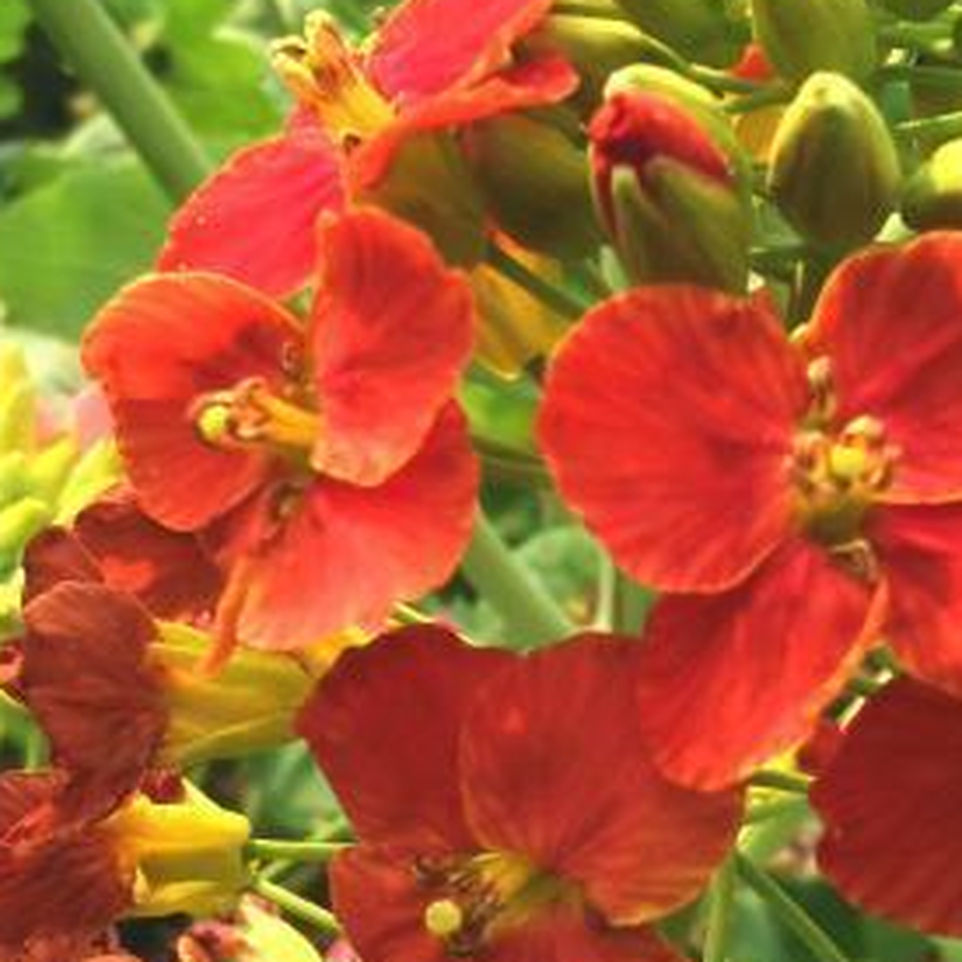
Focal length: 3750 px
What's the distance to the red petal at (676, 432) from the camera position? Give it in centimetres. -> Maybe 14.6 cm.
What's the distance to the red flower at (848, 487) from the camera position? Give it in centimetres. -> Maybe 14.6 cm.
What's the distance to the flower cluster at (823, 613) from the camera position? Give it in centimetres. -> Maybe 14.4 cm.
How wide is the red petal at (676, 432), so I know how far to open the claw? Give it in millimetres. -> roughly 10 mm
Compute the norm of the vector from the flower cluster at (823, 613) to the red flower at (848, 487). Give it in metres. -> My estimate is 0.005 m.
